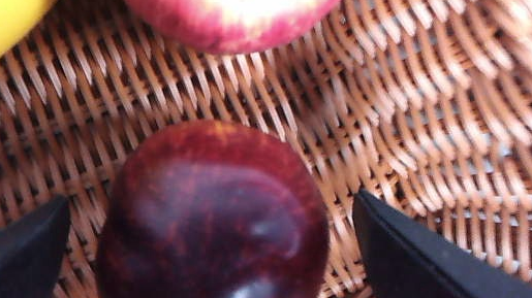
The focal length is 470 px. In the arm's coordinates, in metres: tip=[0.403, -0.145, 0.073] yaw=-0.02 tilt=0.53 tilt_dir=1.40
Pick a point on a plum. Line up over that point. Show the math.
Plum: at (213, 232)
Spot straight below the gripper: (217, 205)
Gap right in the picture ≈ -0.003 m
Gap up in the picture ≈ -0.004 m
Picture right, in the arm's axes = (cos(yaw), sin(yaw)) = (cos(-0.02), sin(-0.02)) = (1.000, -0.020)
Picture up, in the arm's axes = (-sin(yaw), cos(yaw)) = (0.020, 1.000)
Move = gap right × picture right + gap up × picture up = -0.003 × (1.000, -0.020) + (-0.004) × (0.020, 1.000) = (-0.003, -0.004) m
Target = tip + move = (0.403, -0.145) + (-0.003, -0.004) = (0.400, -0.149) m
Distance to move = √((-0.003)² + (-0.004)²) = 0.005 m
Lined up before moving (within 0.02 m)? 0.005 < 0.02, so yes
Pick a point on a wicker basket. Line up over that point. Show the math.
Wicker basket: at (412, 83)
Spot straight below the gripper: (217, 205)
Gap right in the picture ≈ 0.063 m
Gap up in the picture ≈ 0.035 m
Picture right, in the arm's axes = (cos(yaw), sin(yaw)) = (cos(-0.02), sin(-0.02)) = (1.000, -0.020)
Picture up, in the arm's axes = (-sin(yaw), cos(yaw)) = (0.020, 1.000)
Move = gap right × picture right + gap up × picture up = 0.063 × (1.000, -0.020) + 0.035 × (0.020, 1.000) = (0.064, 0.034) m
Target = tip + move = (0.403, -0.145) + (0.064, 0.034) = (0.467, -0.111) m
Distance to move = √(0.064² + 0.034²) = 0.072 m
Lined up before moving (within 0.02 m)? 0.072 ≥ 0.02, so no
